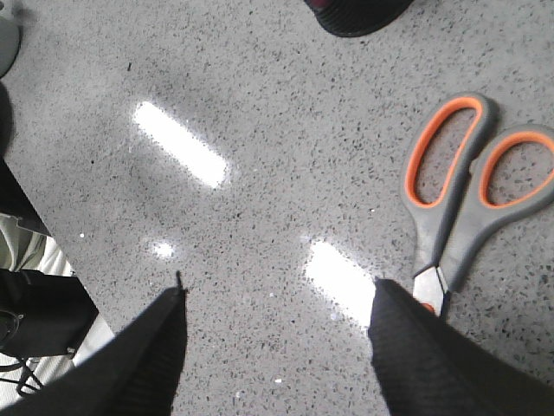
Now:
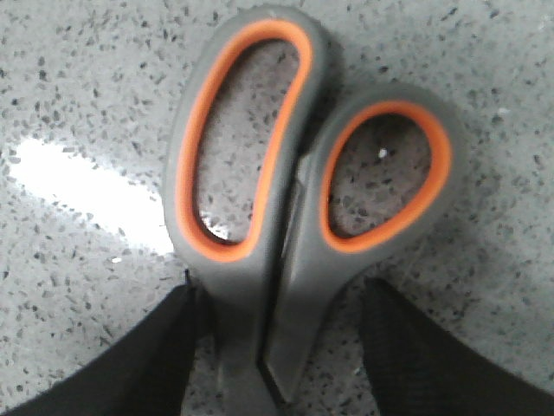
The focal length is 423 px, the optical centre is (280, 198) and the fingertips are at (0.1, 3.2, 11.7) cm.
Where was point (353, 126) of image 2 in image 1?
[505, 145]
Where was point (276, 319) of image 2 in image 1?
[447, 246]
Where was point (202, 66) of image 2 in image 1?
[427, 120]
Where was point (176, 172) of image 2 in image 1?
[407, 166]
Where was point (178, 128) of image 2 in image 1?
[411, 148]
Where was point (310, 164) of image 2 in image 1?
[476, 162]
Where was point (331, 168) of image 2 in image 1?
[489, 166]
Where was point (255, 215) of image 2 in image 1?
[443, 187]
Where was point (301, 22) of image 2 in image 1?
[479, 97]
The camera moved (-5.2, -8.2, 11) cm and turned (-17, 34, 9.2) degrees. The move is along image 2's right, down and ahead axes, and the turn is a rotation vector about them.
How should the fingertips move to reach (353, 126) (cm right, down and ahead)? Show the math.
Match in image 1: (505, 145)
Lens distortion: small
Corrected for the turn = (505, 145) rotated by (17, -34, -9.2) degrees = (221, 4)
Shift in x = 221 - 353 = -132 px
Pixels from centre = 221 - 280 = -59 px
Depth = (focal length * move right - pixels from centre * move ahead) / shift = (423 * (-5.2) - (-59) * 11) / (-132) = (-2199.6 - (-649)) / (-132) = -1550.6 / (-132) = 11.7 cm
Right of the camera = (x - centre x) * depth / focal length = (353 - 280) * 11.7 / 423 = 2.0 cm
Down from the camera = (y - centre y) * depth / focal length = (126 - 198) * 11.7 / 423 = -2.0 cm
From the fingertips = (right, down, depth) - fingertips = (2.0, -2.0, 11.7) - (0.1, 3.2, 11.7) = (1.9, -5.2, 0.0) cm
Between the fingers? no
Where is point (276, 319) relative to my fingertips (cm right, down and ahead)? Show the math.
Match in image 1: (447, 246)
Lens distortion: small
Corrected for the turn = (447, 246) rotated by (17, -34, -9.2) degrees = (181, 111)
Shift in y = 111 - 319 = -208 px
Pixels from centre = 111 - 198 = -87 px
Depth = (focal length * move down - pixels from centre * move ahead) / shift = (423 * (-8.2) - (-87) * 11) / (-208) = (-3468.6 - (-957)) / (-208) = -2511.6 / (-208) = 12.1 cm
Right of the camera = (x - centre x) * depth / focal length = (276 - 280) * 12.1 / 423 = -0.1 cm
Down from the camera = (y - centre y) * depth / focal length = (319 - 198) * 12.1 / 423 = 3.5 cm
From the fingertips = (right, down, depth) - fingertips = (-0.1, 3.5, 12.1) - (0.1, 3.2, 11.7) = (-0.2, 0.3, 0.4) cm
Between the fingers? yes
